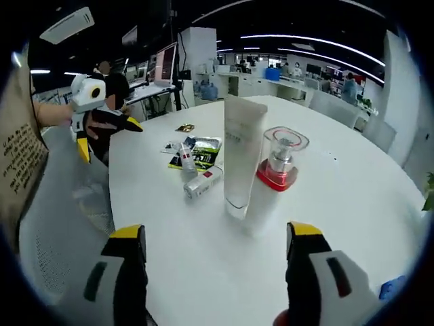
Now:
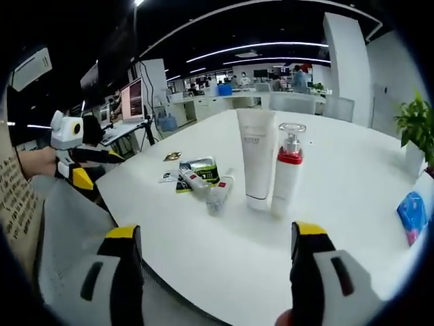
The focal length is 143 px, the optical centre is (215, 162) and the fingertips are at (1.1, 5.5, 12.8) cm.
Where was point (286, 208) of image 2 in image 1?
[258, 231]
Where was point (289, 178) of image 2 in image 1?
[265, 200]
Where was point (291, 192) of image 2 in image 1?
[267, 216]
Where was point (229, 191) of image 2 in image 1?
[212, 183]
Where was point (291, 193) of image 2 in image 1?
[267, 218]
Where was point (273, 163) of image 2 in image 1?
[253, 174]
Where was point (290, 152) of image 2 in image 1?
[275, 170]
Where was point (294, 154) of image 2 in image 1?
[278, 174]
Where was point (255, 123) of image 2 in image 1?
[240, 119]
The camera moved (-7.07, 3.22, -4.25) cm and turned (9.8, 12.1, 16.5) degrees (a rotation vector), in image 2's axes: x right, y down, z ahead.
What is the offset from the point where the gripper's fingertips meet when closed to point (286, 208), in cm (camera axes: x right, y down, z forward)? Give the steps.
In image 1: (258, 231)
Lens distortion: noticeable, but triangulation still works here
Corrected for the turn = (258, 231) rotated by (-9.8, -12.1, -16.5) degrees = (251, 247)
Parallax in y = 247 - 208 = 39 px
Pixels from centre = 247 - 162 = 85 px
Depth = (focal length × move down - pixels from centre × move ahead) / parallax = (143 × 3.22 - 85 × (-4.25)) / 39 = (460.46 - (-361.25)) / 39 = 821.71 / 39 = 21.1 cm
Right of the camera ≈ 11.9 cm
Down from the camera ≈ 7.8 cm
Offset = (right, down, depth) - fingertips = (11.9, 7.8, 21.1) - (1.1, 5.5, 12.8) = (10.8, 2.3, 8.3) cm
Is that point where the fingertips would close? no
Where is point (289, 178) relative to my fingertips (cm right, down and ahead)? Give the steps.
In image 1: (265, 200)
Lens distortion: too large to triangulate
Estimated depth ≈ 18.6 cm
Right of the camera ≈ 10.6 cm
Down from the camera ≈ 2.3 cm
Offset = (right, down, depth) - fingertips = (10.6, 2.3, 18.6) - (1.1, 5.5, 12.8) = (9.5, -3.2, 5.8) cm
Is that point where the fingertips would close? no
